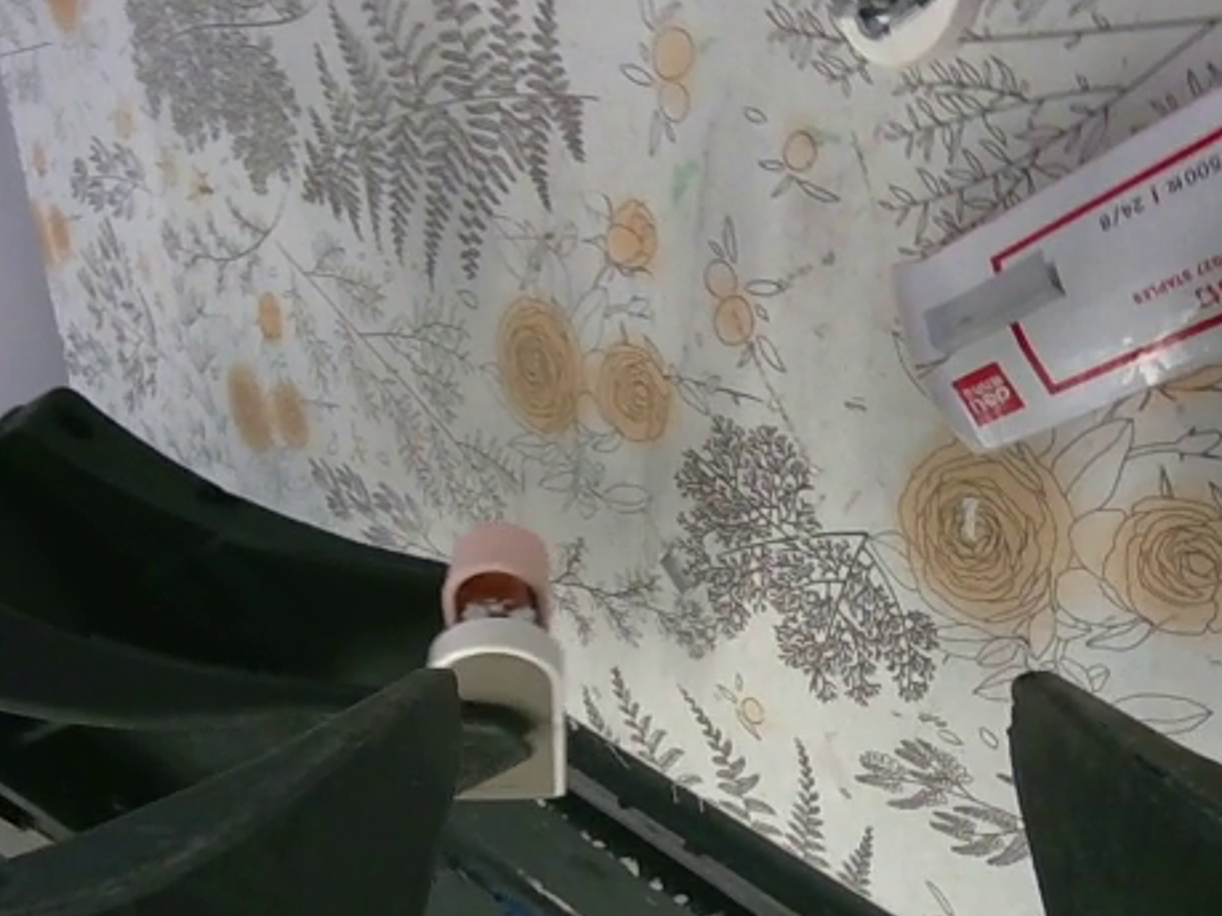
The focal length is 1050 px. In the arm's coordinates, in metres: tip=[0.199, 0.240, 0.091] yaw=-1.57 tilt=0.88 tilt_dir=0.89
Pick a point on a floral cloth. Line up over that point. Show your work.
Floral cloth: pixel (448, 222)
Where the gripper would land: (1036, 546)
Error right in the picture ≈ -0.198 m
Error up in the picture ≈ 0.056 m
Picture right, in the arm's axes = (cos(yaw), sin(yaw)) = (cos(-1.57), sin(-1.57)) = (0.001, -1.000)
Picture up, in the arm's axes = (-sin(yaw), cos(yaw)) = (1.000, 0.001)
Move = error right × picture right + error up × picture up = -0.198 × (0.001, -1.000) + 0.056 × (1.000, 0.001) = (0.056, 0.198) m
New position = tip + move = (0.199, 0.240) + (0.056, 0.198) = (0.255, 0.438) m
Length of the move = √(0.056² + 0.198²) = 0.206 m
Lined up to begin with (within 0.02 m)? 0.206 ≥ 0.02, so no
